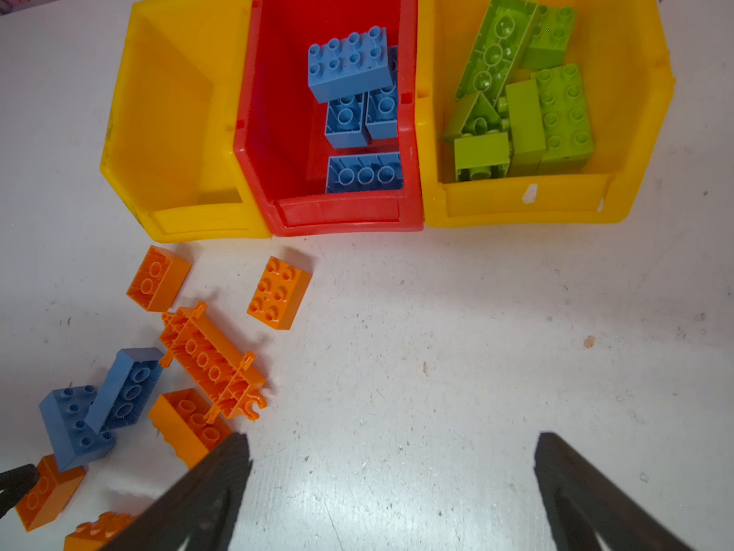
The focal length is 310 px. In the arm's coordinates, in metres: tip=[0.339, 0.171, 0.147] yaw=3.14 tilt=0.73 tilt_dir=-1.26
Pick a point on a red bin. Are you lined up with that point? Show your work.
Red bin: pixel (275, 119)
Spot straight below the gripper: (435, 391)
Gap right in the picture ≈ -0.104 m
Gap up in the picture ≈ 0.185 m
Picture right, in the arm's axes = (cos(yaw), sin(yaw)) = (cos(3.14), sin(3.14)) = (-1.000, 0.002)
Picture up, in the arm's axes = (-sin(yaw), cos(yaw)) = (-0.002, -1.000)
Move = gap right × picture right + gap up × picture up = -0.104 × (-1.000, 0.002) + 0.185 × (-0.002, -1.000) = (0.104, -0.185) m
New position = tip + move = (0.339, 0.171) + (0.104, -0.185) = (0.443, -0.014) m
Distance to move = √(0.104² + (-0.185)²) = 0.212 m
Lined up (within 0.02 m)? 0.212 ≥ 0.02, so no
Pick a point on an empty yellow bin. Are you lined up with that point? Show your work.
Empty yellow bin: pixel (169, 119)
Spot straight below the gripper: (435, 391)
Gap right in the picture ≈ -0.226 m
Gap up in the picture ≈ 0.220 m
Picture right, in the arm's axes = (cos(yaw), sin(yaw)) = (cos(3.14), sin(3.14)) = (-1.000, 0.002)
Picture up, in the arm's axes = (-sin(yaw), cos(yaw)) = (-0.002, -1.000)
Move = gap right × picture right + gap up × picture up = -0.226 × (-1.000, 0.002) + 0.220 × (-0.002, -1.000) = (0.226, -0.220) m
New position = tip + move = (0.339, 0.171) + (0.226, -0.220) = (0.565, -0.049) m
Distance to move = √(0.226² + (-0.220)²) = 0.315 m
Lined up (within 0.02 m)? 0.315 ≥ 0.02, so no
